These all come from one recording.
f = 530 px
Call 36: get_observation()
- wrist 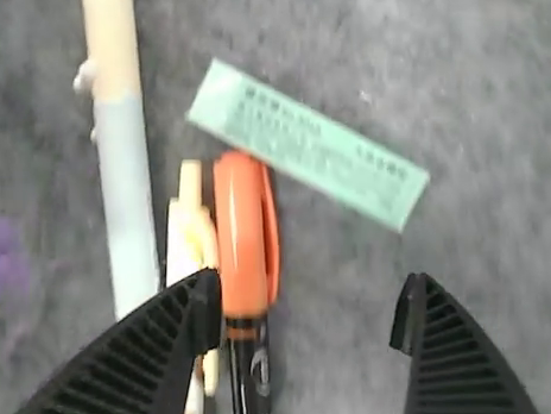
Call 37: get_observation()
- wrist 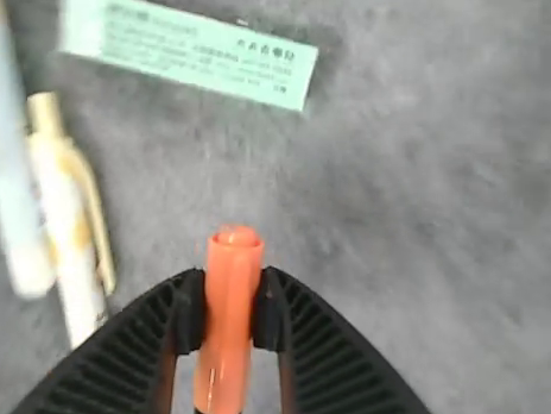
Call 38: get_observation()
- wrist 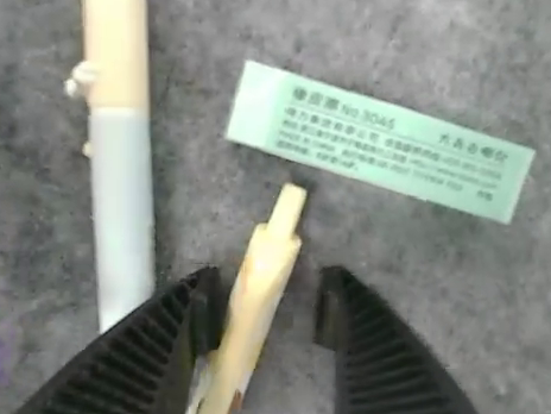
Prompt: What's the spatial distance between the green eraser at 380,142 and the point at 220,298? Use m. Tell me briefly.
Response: About 0.050 metres, straight-line.

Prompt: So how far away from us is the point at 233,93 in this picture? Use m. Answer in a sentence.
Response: The depth is 0.118 metres.

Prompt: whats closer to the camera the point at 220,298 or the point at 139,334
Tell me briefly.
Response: the point at 139,334

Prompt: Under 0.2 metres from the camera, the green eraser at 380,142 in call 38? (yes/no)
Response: Yes.

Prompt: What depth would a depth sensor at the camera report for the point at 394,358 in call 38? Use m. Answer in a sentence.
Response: That's 0.097 metres.

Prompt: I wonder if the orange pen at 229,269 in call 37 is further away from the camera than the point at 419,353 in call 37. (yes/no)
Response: No.

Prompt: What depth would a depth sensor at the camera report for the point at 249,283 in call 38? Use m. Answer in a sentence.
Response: It's about 0.114 metres away.

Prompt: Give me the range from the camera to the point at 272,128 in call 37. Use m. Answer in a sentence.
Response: The camera is 0.147 metres from the point at 272,128 in call 37.

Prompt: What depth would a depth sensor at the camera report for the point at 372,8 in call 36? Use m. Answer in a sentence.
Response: The point at 372,8 in call 36 sits about 0.145 metres away.

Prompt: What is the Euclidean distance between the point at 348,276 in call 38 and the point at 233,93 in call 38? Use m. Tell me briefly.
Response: 0.048 metres or so.

